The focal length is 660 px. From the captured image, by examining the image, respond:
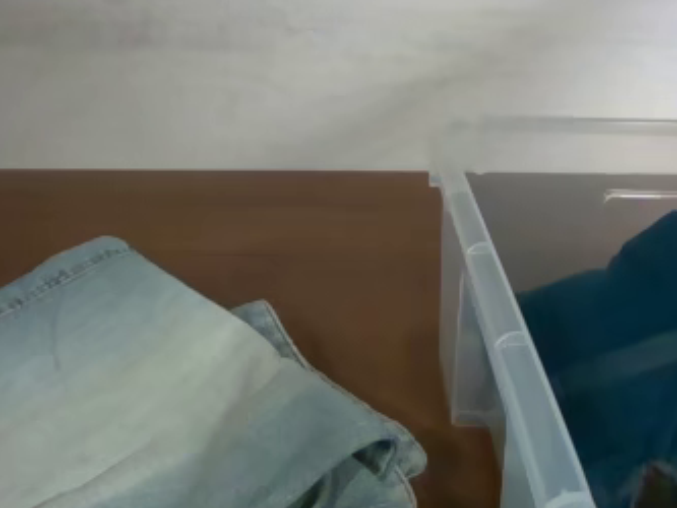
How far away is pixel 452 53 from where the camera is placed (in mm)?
571

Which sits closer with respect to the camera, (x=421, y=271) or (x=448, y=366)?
(x=448, y=366)

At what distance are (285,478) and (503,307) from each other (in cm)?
10.0

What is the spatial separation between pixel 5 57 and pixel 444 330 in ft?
1.470

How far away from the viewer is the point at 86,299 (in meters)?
0.342

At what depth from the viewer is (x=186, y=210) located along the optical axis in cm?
53.9

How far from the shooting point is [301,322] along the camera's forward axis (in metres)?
0.413

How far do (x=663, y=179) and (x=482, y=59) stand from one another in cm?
25.7

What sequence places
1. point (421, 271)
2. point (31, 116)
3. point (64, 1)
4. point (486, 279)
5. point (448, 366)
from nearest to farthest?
point (486, 279)
point (448, 366)
point (421, 271)
point (64, 1)
point (31, 116)

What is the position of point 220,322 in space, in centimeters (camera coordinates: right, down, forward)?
(-6.1, 3.5, 33.7)

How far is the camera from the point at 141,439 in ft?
0.949

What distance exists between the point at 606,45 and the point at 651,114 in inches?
3.14

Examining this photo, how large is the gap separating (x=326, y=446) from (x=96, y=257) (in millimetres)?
184

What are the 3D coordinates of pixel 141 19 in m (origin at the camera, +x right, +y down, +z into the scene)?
(-0.165, -0.196, 0.549)

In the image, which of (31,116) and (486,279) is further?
(31,116)

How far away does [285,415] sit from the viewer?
271mm

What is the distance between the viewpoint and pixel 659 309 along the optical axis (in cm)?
29.4

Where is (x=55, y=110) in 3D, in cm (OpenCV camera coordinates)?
(-25.3, -12.8, 58.3)

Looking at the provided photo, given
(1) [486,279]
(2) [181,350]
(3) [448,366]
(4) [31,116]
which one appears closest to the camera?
(1) [486,279]

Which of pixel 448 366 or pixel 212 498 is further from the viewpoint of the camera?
pixel 448 366

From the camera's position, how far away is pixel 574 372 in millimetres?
284

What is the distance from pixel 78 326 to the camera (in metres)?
0.332

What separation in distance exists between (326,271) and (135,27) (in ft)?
0.899
